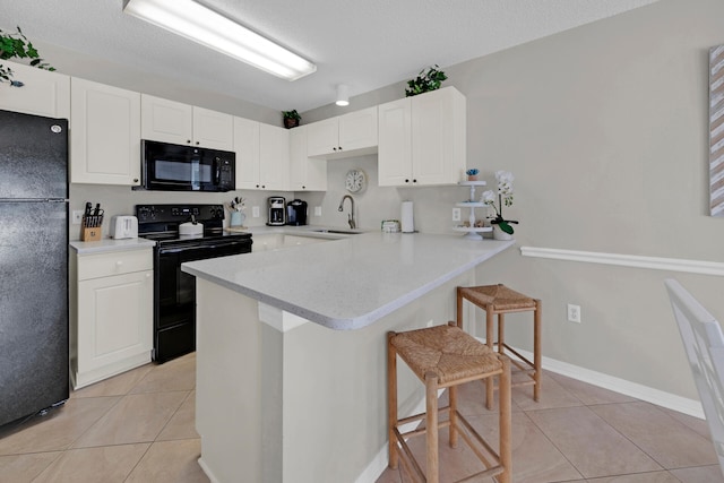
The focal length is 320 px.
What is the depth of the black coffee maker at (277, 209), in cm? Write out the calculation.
Edge pixels: (276, 196), (276, 226)
Actual size ≈ 36.7 cm
Size in pixels = 226 − 196 = 30 px
Depth = focal length × actual size ÷ size in pixels = 320 × 36.7 ÷ 30 = 391.5 cm
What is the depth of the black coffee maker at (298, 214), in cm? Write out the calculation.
Edge pixels: (296, 198), (296, 226)
Actual size ≈ 33.7 cm
Size in pixels = 226 − 198 = 28 px
Depth = focal length × actual size ÷ size in pixels = 320 × 33.7 ÷ 28 = 385.1 cm
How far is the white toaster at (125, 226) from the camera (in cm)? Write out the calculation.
Edge pixels: (111, 227), (138, 227)
Actual size ≈ 21.9 cm
Size in pixels = 138 − 111 = 27 px
Depth = focal length × actual size ÷ size in pixels = 320 × 21.9 ÷ 27 = 259.6 cm
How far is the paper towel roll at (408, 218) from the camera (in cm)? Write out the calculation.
Edge pixels: (406, 200), (407, 233)
Actual size ≈ 29.9 cm
Size in pixels = √((407 − 406)² + (233 − 200)²) = 33 px
Depth = focal length × actual size ÷ size in pixels = 320 × 29.9 ÷ 33 = 289.9 cm
